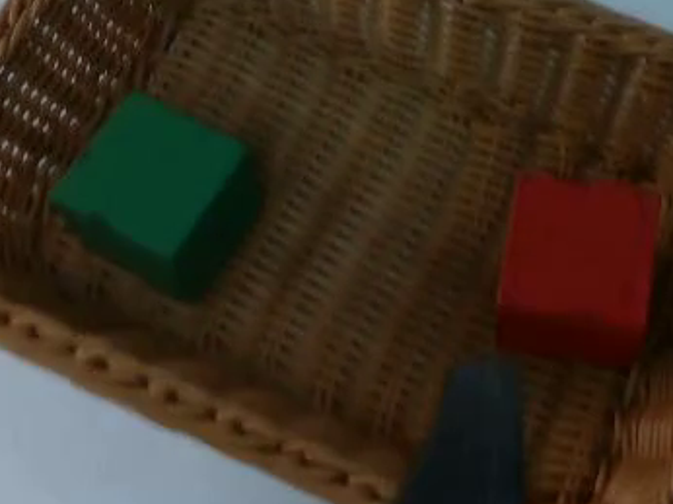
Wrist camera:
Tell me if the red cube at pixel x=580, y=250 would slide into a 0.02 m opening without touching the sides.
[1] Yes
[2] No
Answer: [2]
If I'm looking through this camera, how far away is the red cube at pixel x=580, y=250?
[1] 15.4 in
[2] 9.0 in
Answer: [1]
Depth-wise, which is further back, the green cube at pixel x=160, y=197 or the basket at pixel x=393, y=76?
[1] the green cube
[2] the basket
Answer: [2]
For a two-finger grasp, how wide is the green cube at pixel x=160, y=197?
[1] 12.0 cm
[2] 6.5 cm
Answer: [2]
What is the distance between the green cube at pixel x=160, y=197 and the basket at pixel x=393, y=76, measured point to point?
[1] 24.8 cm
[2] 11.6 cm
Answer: [2]
